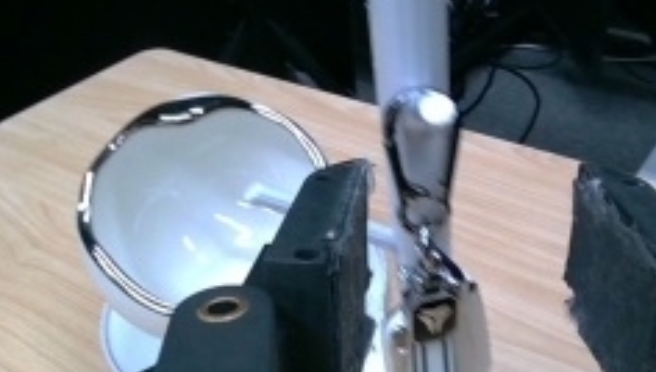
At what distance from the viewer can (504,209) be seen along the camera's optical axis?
1.351ft

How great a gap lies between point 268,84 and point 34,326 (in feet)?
1.02

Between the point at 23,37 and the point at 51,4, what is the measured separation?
0.08 metres

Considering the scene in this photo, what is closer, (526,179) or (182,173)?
(182,173)

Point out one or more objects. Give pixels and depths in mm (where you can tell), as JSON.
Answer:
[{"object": "small silvery charm", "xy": [440, 323], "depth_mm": 184}, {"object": "chrome peg", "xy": [423, 134]}, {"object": "bowl", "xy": [187, 198], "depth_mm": 371}]

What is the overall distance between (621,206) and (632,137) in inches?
63.43

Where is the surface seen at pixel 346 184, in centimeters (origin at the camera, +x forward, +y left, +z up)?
(9.6, -0.3, 0.0)

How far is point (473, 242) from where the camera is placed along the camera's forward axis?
1.281ft

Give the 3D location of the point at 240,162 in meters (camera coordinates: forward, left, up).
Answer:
(0.366, 0.049, 0.014)

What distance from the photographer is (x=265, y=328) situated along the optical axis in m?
0.07

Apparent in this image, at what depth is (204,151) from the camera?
1.171 ft

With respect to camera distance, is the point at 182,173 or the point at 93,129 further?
the point at 93,129

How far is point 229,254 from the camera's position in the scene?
37.4 cm

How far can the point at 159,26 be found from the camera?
1434 millimetres

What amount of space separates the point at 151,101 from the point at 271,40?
1.02m

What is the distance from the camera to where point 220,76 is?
645mm

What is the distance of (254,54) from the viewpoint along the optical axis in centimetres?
160.7

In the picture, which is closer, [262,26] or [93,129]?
[93,129]
